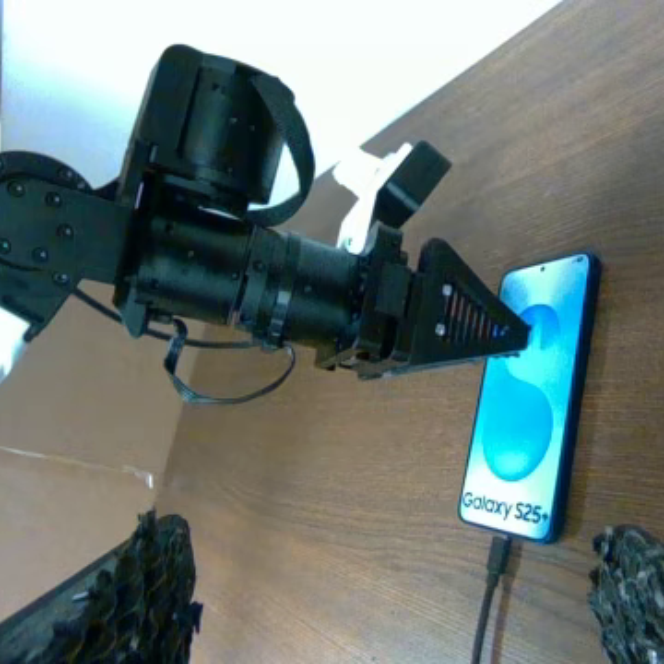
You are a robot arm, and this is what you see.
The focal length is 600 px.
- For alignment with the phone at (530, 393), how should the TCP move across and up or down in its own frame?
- Move 6.9 cm to the right and 10.0 cm down.
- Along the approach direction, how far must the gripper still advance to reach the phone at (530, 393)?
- 21.8 cm along the approach axis.
